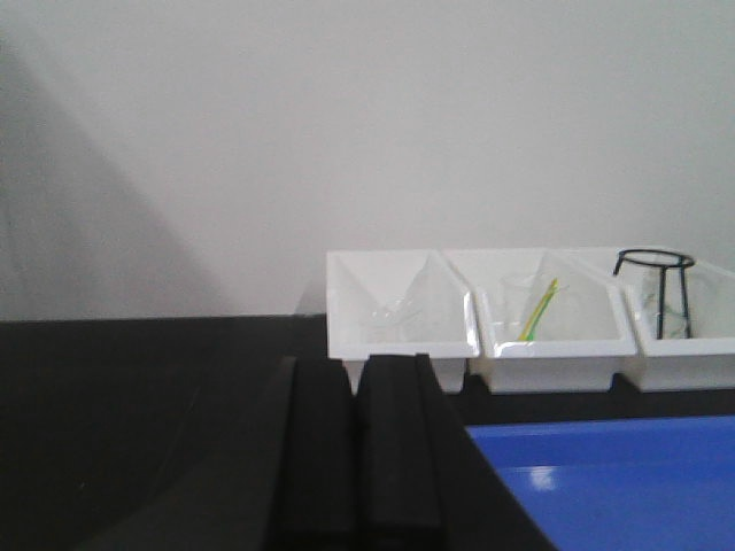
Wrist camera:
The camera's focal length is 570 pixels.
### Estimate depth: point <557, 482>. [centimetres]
46.0 centimetres.

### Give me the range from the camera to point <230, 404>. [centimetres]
Its depth is about 59.4 centimetres.

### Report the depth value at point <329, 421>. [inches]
The camera is 3.6 inches from point <329, 421>.

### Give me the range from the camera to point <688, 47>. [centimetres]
I'd say 79.9 centimetres.

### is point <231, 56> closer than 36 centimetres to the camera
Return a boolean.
false

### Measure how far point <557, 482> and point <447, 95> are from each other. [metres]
roughly 0.530 metres

